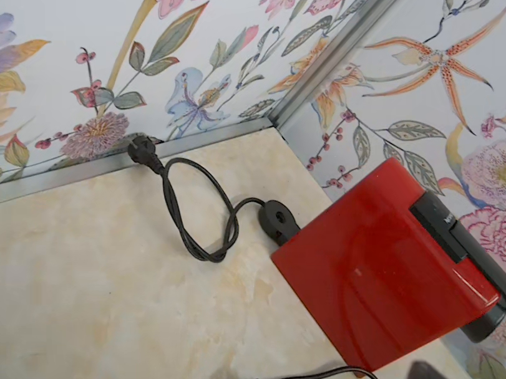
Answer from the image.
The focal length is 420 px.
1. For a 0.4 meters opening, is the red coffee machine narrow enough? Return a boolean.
true
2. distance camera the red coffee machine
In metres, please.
0.495
